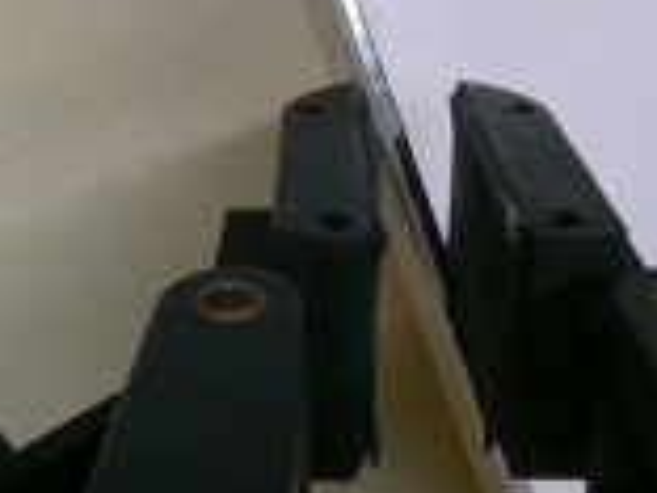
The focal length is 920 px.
Q1. Using depth, how far is point column 591, row 448 from point column 233, row 301, in millimetres?
A1. 34

Q2. How far is point column 233, row 301 from me, looking through this camera, in millimetres?
A2. 73

Q3. What's nearer the camera in this picture, point column 591, row 448 or point column 183, row 208?
A3. point column 591, row 448

Q4. Check whether the distance from the camera to point column 141, row 145 exceeds 60 millimetres.
A4. Yes.

